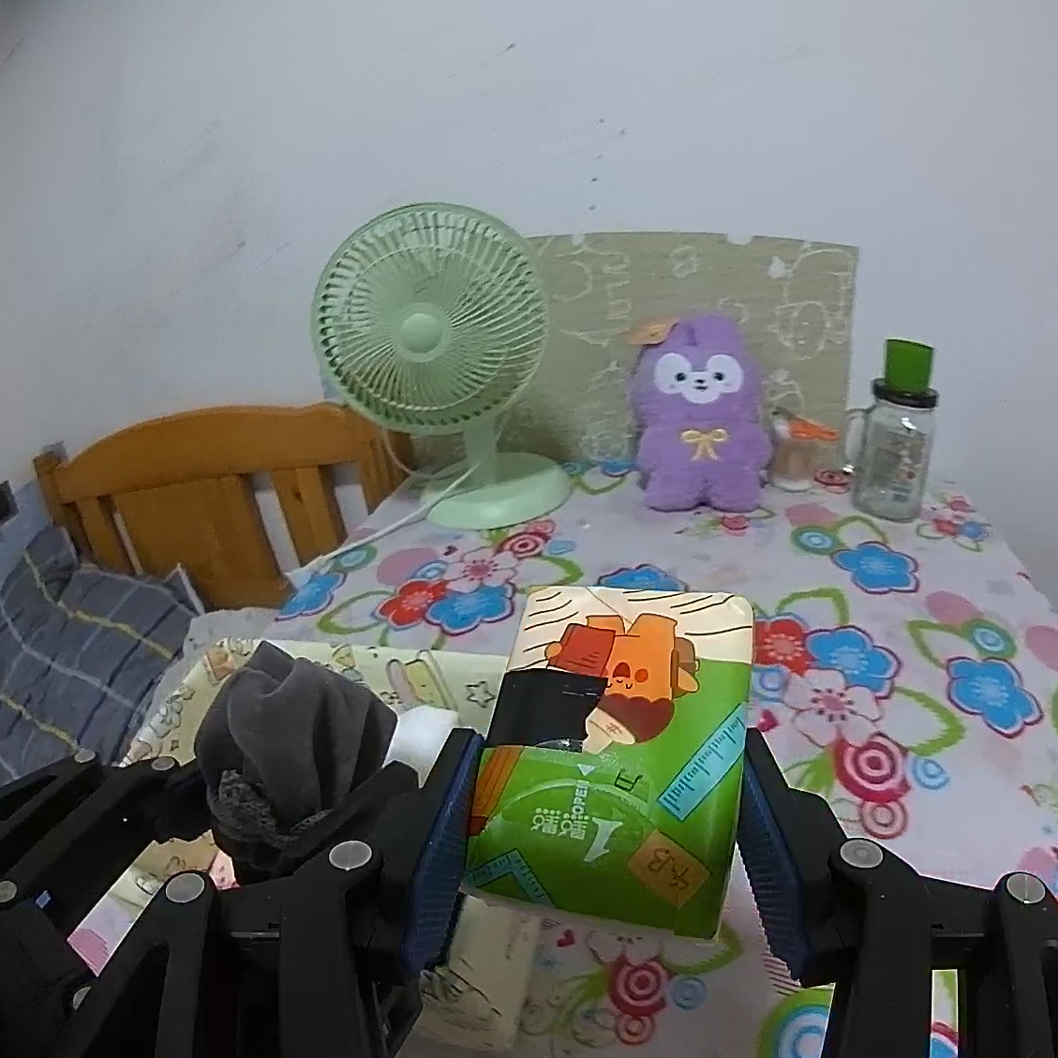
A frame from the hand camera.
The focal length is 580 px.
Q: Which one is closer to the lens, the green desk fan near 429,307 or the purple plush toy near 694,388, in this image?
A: The green desk fan
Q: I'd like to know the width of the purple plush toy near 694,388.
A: 12.4cm
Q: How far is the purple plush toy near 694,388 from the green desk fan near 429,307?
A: 27.2cm
